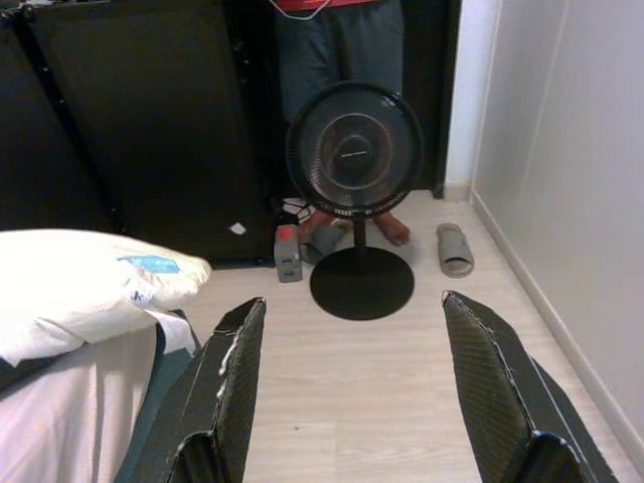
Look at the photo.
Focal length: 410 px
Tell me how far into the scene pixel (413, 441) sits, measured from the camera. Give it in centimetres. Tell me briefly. The depth of pixel (413, 441) is 86.6 cm.
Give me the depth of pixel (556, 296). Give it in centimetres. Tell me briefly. Pixel (556, 296) is at a depth of 101.7 cm.
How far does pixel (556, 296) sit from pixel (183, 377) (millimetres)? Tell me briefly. The estimated distance from pixel (556, 296) to pixel (183, 377) is 1119 mm.
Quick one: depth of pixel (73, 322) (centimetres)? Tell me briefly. Pixel (73, 322) appears at a camera distance of 47.5 cm.
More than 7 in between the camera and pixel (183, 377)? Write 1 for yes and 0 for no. 0
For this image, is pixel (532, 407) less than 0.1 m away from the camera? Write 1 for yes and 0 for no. 1
